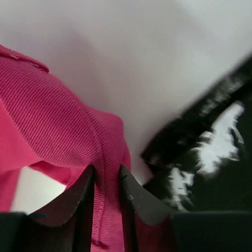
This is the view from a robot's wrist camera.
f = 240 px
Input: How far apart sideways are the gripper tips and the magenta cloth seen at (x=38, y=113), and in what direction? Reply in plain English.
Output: 39 mm left to line up with the magenta cloth seen at (x=38, y=113).
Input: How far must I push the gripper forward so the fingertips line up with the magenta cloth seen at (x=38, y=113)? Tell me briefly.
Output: 17 mm in the pointing direction.
